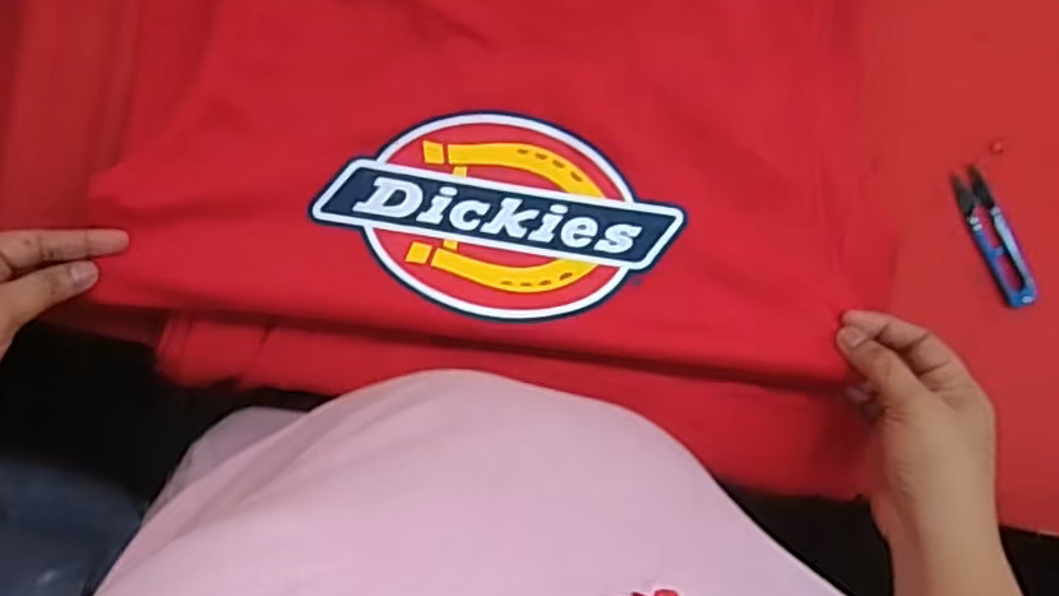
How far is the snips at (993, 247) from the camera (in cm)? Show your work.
Opposite edges: (960, 171), (1029, 306)
Physical size ≈ 10.5 cm
Size in the image = √((1029 - 960)² + (306 - 171)²) = 152 px
Focal length ≈ 800 px
Depth = focal length × physical size / size in the image = 800 × 10.5 / 152 = 55.3 cm
